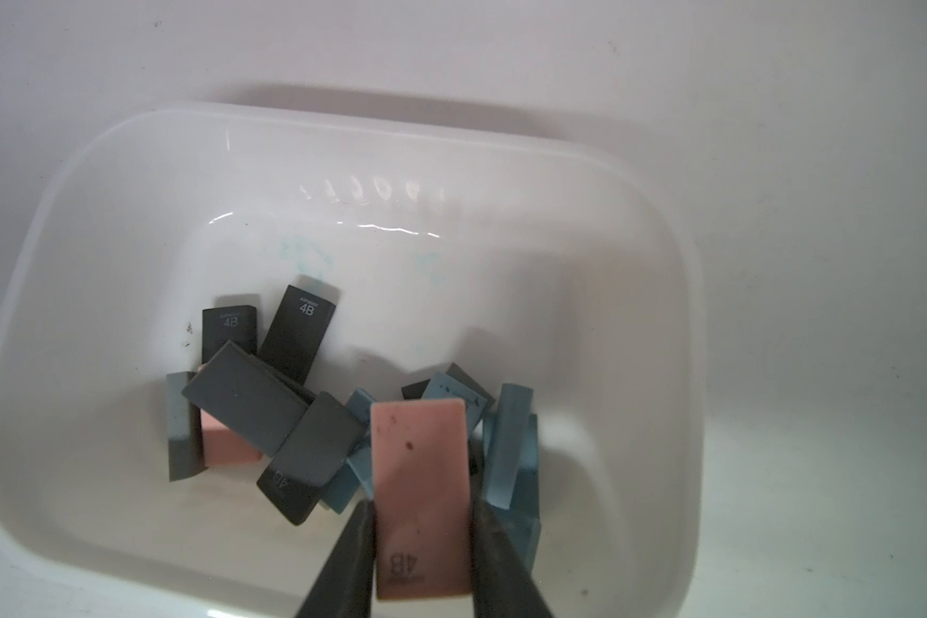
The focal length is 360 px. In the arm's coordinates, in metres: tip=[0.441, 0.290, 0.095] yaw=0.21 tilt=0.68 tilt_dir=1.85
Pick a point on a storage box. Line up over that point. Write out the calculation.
Storage box: at (89, 231)
Going straight down, the gripper lands at: (421, 518)
Gap right in the picture ~ -0.143 m
Gap up in the picture ~ 0.093 m
Picture right, in the arm's axes = (cos(yaw), sin(yaw)) = (cos(0.21), sin(0.21)) = (0.978, 0.208)
Picture up, in the arm's axes = (-sin(yaw), cos(yaw)) = (-0.208, 0.978)
Move = gap right * picture right + gap up * picture up = -0.143 * (0.978, 0.208) + 0.093 * (-0.208, 0.978) = (-0.159, 0.061) m
Target = tip + move = (0.441, 0.290) + (-0.159, 0.061) = (0.282, 0.351) m
Length of the move = sqrt((-0.159)**2 + 0.061**2) = 0.170 m
Already lined up (within 0.02 m)? 0.170 >= 0.02, so no
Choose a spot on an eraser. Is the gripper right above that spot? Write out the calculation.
Eraser: at (418, 452)
Going straight down, the gripper lands at: (421, 518)
Gap right in the picture ~ -0.001 m
Gap up in the picture ~ 0.016 m
Picture right, in the arm's axes = (cos(yaw), sin(yaw)) = (cos(0.21), sin(0.21)) = (0.978, 0.208)
Picture up, in the arm's axes = (-sin(yaw), cos(yaw)) = (-0.208, 0.978)
Move = gap right * picture right + gap up * picture up = -0.001 * (0.978, 0.208) + 0.016 * (-0.208, 0.978) = (-0.004, 0.015) m
Target = tip + move = (0.441, 0.290) + (-0.004, 0.015) = (0.437, 0.305) m
Length of the move = sqrt((-0.004)**2 + 0.015**2) = 0.016 m
Lined up (within 0.02 m)? 0.016 < 0.02, so yes
